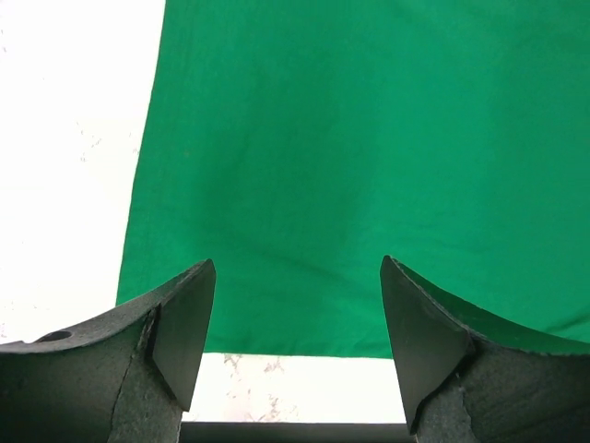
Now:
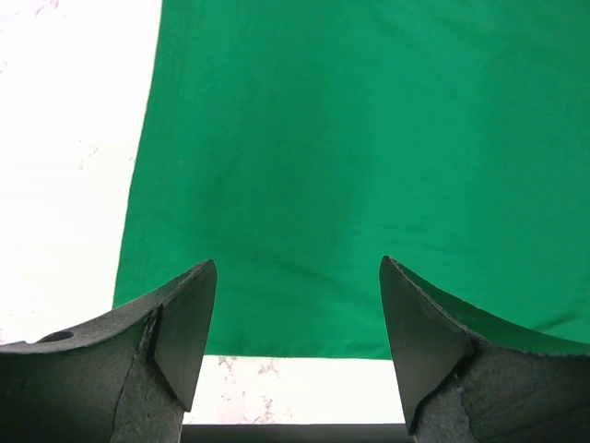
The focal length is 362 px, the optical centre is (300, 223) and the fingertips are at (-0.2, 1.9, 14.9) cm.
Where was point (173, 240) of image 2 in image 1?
[177, 234]
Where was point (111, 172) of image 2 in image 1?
[114, 164]
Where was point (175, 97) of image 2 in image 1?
[181, 86]
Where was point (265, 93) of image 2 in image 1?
[274, 82]
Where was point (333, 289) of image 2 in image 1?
[340, 286]
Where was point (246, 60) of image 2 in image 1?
[255, 47]
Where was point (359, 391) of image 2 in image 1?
[365, 390]
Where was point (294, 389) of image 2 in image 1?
[300, 387]
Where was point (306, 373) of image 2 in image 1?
[313, 371]
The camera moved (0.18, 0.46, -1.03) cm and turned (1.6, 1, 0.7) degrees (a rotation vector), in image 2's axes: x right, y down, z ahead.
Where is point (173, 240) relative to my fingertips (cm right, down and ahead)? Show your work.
Same point in image 1: (177, 234)
Lens distortion: small
Without the rotation = (177, 234) rotated by (-1.6, -1, -0.7) degrees = (170, 246)
Parallax in y = 246 - 240 = 6 px, too small to triangulate
Depth by eye: about 28.3 cm
Right of the camera = (x - centre x) * depth / focal length = (173 - 300) * 28.3 / 362 = -9.9 cm
Down from the camera = (y - centre y) * depth / focal length = (240 - 223) * 28.3 / 362 = 1.3 cm
From the fingertips = (right, down, depth) - fingertips = (-9.9, 1.3, 28.3) - (-0.2, 1.9, 14.9) = (-9.7, -0.6, 13.4) cm
Between the fingers? no
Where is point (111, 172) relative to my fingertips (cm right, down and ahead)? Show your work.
Same point in image 1: (114, 164)
Lens distortion: small
Without the rotation = (114, 164) rotated by (-1.6, -1, -0.7) degrees = (106, 176)
Parallax in x = 106 - 111 = -5 px, too small to triangulate
Depth by eye: about 26.9 cm
Right of the camera: about -14.2 cm
Down from the camera: about -3.8 cm
From the fingertips = (right, down, depth) - fingertips = (-14.2, -3.8, 26.9) - (-0.2, 1.9, 14.9) = (-14.0, -5.7, 12.0) cm
Between the fingers? no
